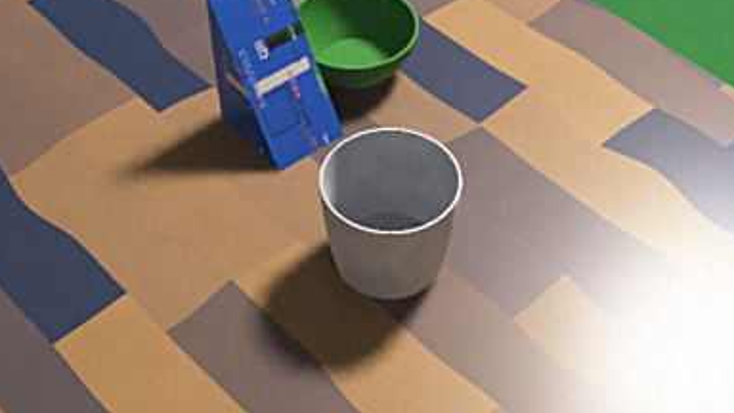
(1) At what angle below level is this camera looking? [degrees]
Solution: 49
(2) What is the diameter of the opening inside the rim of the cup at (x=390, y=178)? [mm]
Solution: 90
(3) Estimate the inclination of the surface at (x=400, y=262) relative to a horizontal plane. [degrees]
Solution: 85
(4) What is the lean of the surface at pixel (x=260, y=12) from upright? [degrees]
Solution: 32
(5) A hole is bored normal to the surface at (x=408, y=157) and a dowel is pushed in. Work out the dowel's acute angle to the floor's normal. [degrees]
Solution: 86
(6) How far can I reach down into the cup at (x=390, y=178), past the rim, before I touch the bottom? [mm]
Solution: 77
